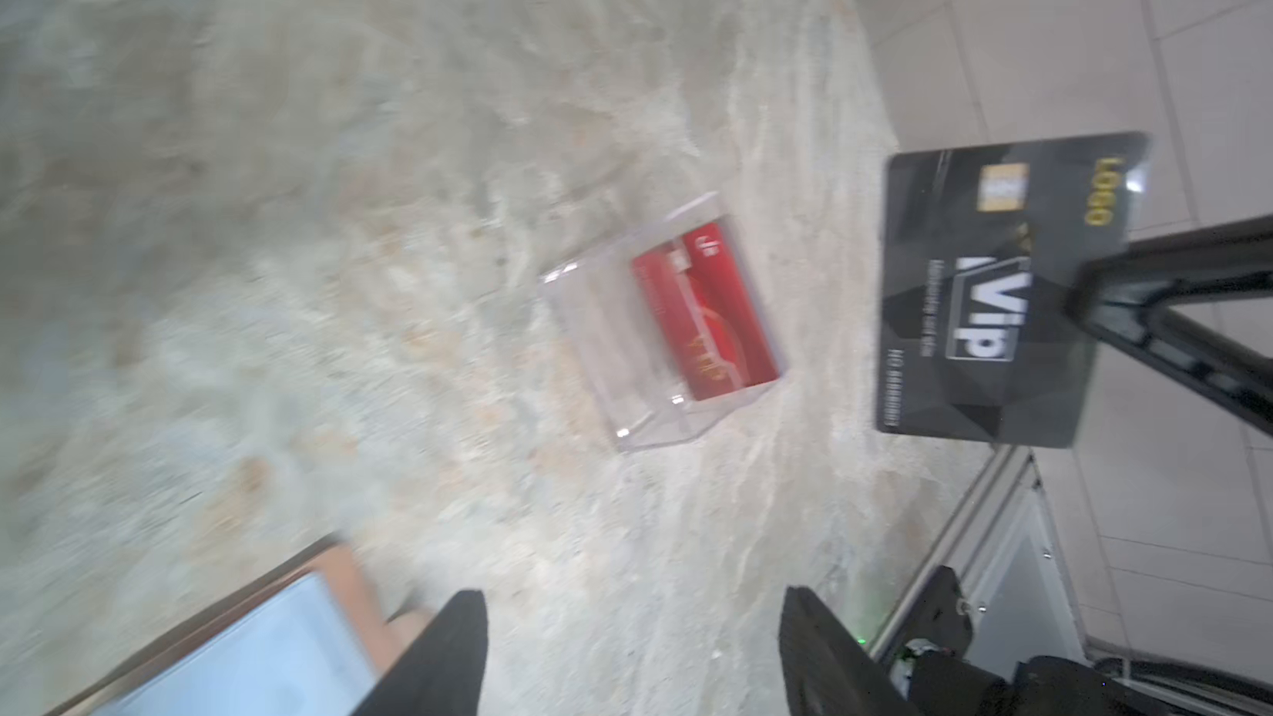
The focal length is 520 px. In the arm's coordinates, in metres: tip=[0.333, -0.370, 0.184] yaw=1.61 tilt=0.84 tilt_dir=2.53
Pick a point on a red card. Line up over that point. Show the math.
Red card: pixel (704, 314)
Where the gripper would land: (419, 490)
Offset right in the picture ≈ 0.130 m
Offset up in the picture ≈ 0.079 m
Picture right, in the arm's axes = (cos(yaw), sin(yaw)) = (cos(1.61), sin(1.61)) = (-0.039, 0.999)
Picture up, in the arm's axes = (-sin(yaw), cos(yaw)) = (-0.999, -0.039)
Move = offset right × picture right + offset up × picture up = 0.130 × (-0.039, 0.999) + 0.079 × (-0.999, -0.039) = (-0.084, 0.127) m
New position = tip + move = (0.333, -0.370) + (-0.084, 0.127) = (0.249, -0.243) m
Distance to move = √((-0.084)² + 0.127²) = 0.152 m
Lined up to begin with (within 0.02 m)? 0.152 ≥ 0.02, so no
